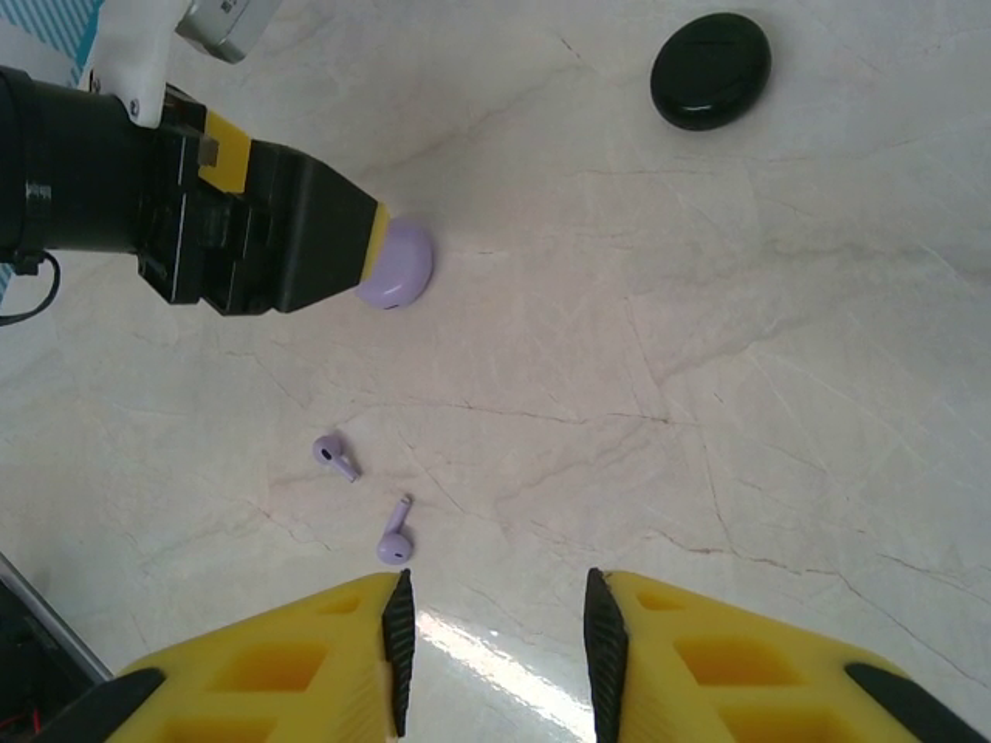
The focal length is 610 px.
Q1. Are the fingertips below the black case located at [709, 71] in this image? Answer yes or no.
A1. Yes

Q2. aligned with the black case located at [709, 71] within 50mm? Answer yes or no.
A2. No

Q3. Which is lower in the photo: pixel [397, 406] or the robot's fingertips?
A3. The robot's fingertips

